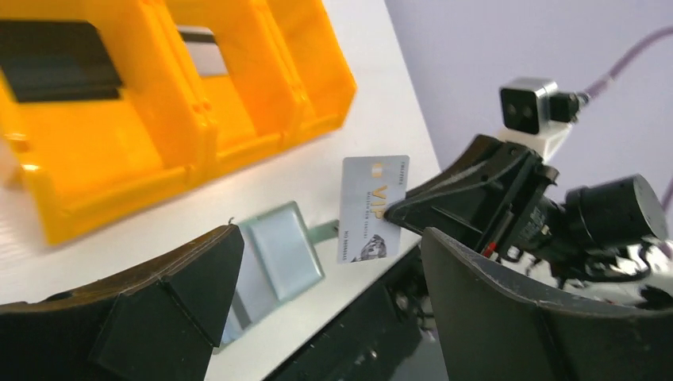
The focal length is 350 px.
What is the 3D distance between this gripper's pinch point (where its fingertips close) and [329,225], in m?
0.331

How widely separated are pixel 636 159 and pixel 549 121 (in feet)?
1.677

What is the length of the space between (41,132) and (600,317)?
340mm

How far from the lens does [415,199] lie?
267mm

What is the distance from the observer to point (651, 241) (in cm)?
27.8

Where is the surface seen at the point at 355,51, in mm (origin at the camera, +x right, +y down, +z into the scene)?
(26, -267, 642)

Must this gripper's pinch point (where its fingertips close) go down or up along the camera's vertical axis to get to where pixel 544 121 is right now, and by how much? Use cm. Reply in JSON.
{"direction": "up", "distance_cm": 7.6}

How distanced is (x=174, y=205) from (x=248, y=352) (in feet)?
0.536

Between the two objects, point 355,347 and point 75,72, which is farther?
point 355,347

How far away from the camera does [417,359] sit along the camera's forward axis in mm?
571

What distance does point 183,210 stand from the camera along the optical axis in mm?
328

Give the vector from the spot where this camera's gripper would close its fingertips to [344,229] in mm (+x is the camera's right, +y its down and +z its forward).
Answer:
(7, 10, 110)

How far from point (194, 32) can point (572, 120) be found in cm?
38.4

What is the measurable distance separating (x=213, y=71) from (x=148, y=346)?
14.49 inches

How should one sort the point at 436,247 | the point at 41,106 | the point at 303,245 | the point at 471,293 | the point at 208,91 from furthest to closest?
the point at 303,245
the point at 208,91
the point at 41,106
the point at 436,247
the point at 471,293

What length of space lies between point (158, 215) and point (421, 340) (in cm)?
47.7

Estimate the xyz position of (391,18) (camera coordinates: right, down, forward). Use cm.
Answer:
(12.0, -42.1, 81.8)

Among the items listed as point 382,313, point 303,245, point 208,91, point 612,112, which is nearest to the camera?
point 208,91

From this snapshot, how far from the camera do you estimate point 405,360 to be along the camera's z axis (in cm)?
54.5

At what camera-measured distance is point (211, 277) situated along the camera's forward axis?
0.381 ft

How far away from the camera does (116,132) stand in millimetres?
298

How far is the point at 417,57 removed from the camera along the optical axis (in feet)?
2.651

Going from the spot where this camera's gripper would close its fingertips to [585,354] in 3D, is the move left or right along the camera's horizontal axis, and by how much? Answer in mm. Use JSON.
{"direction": "right", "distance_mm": 41}

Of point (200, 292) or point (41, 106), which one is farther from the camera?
point (41, 106)

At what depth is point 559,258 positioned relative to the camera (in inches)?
12.94

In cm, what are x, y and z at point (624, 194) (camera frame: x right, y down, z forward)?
(22.5, 0.0, 27.0)

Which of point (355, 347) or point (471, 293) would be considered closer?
point (471, 293)
